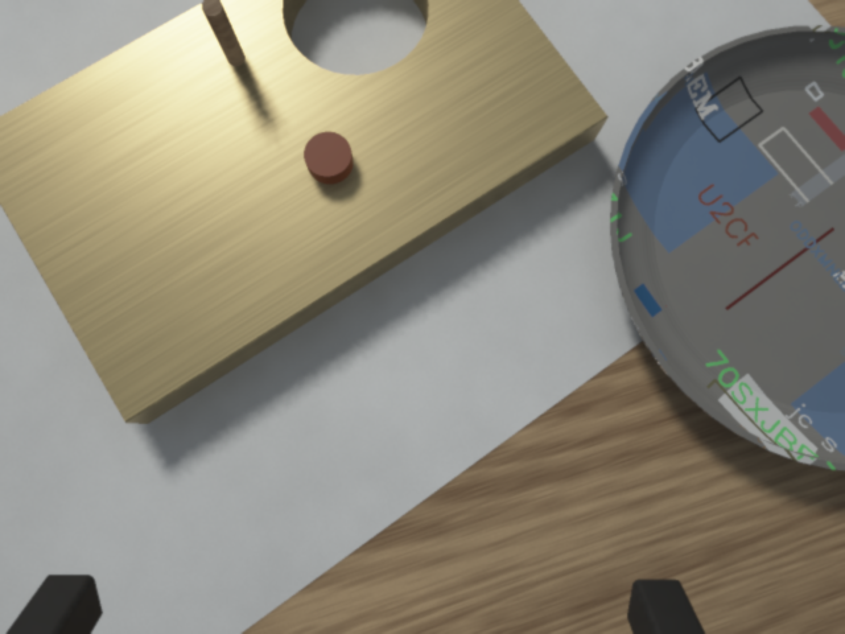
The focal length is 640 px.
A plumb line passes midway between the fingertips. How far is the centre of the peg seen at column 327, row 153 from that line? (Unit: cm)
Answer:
11.7 cm
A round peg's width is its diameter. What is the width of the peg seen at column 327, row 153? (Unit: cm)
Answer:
1.5 cm
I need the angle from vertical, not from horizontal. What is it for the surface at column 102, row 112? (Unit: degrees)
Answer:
90 deg
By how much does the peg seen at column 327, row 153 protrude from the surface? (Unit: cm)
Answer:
0.6 cm
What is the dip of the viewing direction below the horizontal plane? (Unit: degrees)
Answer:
79 deg
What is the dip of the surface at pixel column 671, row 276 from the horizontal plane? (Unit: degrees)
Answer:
0 deg
